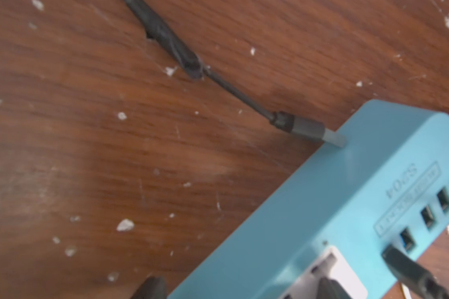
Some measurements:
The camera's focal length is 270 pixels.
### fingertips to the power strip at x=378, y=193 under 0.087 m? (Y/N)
Y.

